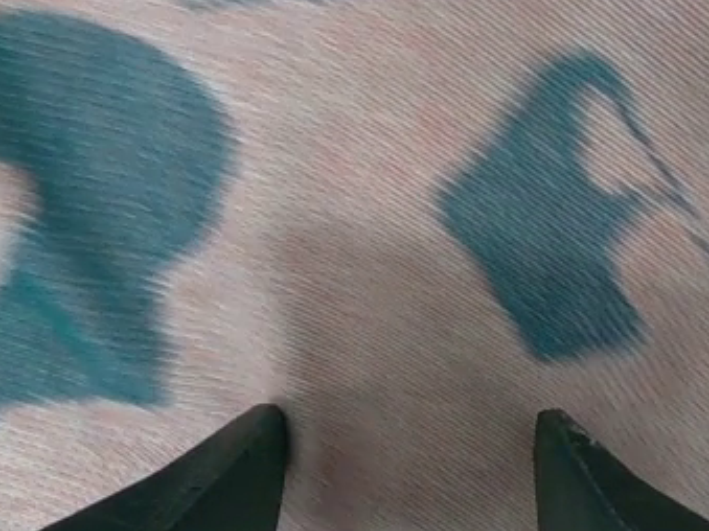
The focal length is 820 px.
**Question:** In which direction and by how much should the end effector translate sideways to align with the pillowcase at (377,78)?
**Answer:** 0.4 centimetres to the left

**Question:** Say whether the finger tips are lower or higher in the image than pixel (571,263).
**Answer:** lower

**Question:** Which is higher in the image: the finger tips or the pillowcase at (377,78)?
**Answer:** the pillowcase at (377,78)

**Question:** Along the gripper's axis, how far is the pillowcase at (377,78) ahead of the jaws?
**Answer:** 3.0 centimetres

